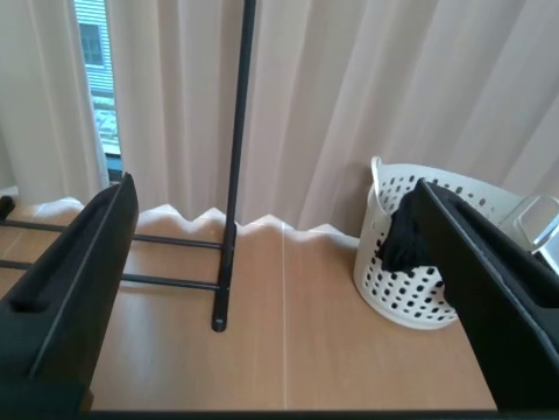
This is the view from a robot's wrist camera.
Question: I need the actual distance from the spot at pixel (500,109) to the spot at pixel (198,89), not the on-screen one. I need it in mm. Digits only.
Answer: 785

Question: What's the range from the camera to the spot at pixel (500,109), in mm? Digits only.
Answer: 1030

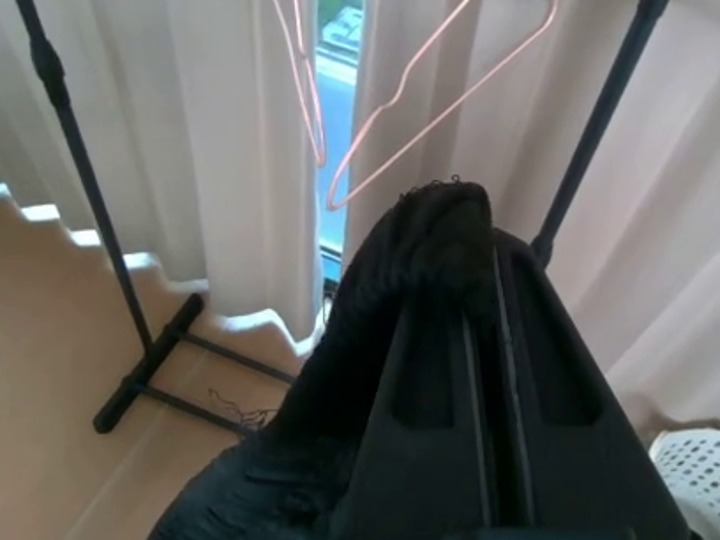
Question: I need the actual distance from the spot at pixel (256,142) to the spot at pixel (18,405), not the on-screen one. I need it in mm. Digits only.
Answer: 851

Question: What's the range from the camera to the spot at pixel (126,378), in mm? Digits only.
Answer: 1433

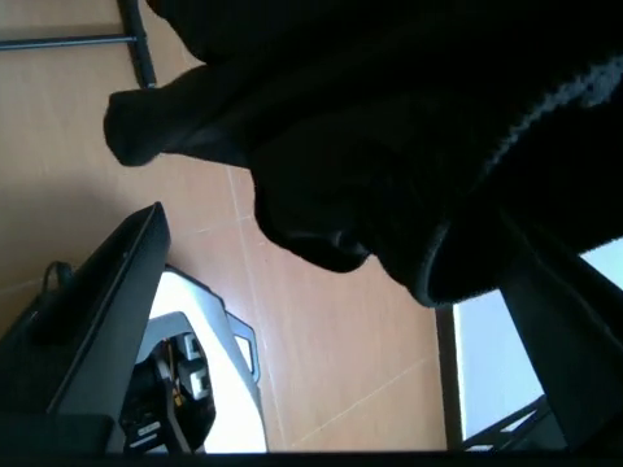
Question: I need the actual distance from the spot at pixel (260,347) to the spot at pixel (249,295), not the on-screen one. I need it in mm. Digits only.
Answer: 180

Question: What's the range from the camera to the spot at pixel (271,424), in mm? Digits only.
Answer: 1412

